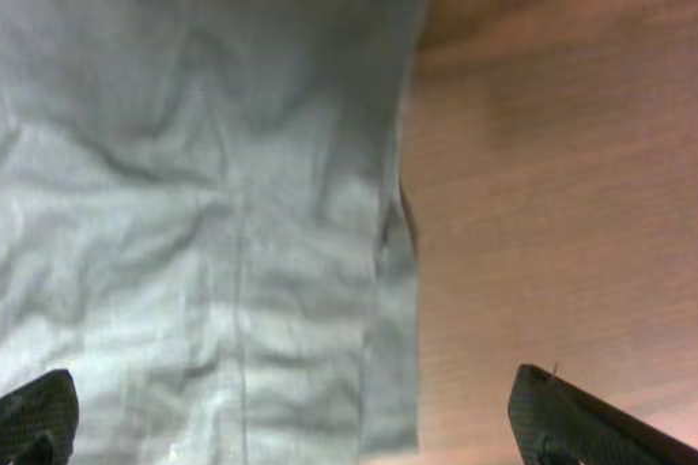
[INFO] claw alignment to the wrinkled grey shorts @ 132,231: 5.4cm to the left / 1.2cm up
